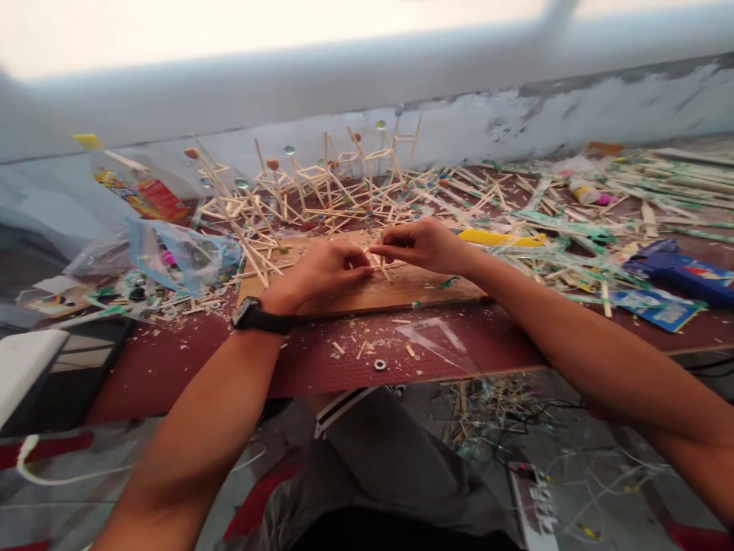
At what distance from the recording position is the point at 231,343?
0.742 ft

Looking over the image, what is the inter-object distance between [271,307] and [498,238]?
1.121 ft

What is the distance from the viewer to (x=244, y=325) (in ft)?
0.754

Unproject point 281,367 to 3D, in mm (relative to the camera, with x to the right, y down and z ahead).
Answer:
(-102, 144, 279)

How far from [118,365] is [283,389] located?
0.231 meters

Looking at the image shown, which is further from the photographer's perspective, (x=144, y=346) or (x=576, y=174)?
(x=576, y=174)

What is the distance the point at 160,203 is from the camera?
0.480m

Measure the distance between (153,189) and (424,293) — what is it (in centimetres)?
57.2

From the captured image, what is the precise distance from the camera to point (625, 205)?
1.603 ft

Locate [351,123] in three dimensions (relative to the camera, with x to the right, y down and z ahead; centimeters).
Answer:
(-3.7, -44.2, 53.8)

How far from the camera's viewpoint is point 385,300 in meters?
0.315

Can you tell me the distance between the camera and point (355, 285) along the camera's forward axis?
32.3 centimetres

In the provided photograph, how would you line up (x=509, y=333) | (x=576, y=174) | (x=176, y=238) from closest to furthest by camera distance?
(x=509, y=333) < (x=176, y=238) < (x=576, y=174)

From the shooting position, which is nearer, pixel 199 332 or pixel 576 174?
pixel 199 332

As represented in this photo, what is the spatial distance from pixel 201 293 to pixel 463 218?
1.569 feet

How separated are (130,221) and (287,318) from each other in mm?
313

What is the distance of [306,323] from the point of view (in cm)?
31.8

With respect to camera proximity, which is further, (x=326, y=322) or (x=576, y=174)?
(x=576, y=174)

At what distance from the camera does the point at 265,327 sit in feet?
0.782

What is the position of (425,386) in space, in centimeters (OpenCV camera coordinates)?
(23.9, 61.0, 100.5)

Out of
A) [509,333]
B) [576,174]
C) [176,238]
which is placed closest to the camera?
[509,333]

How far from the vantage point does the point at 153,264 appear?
0.363m

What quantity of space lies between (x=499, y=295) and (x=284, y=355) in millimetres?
266
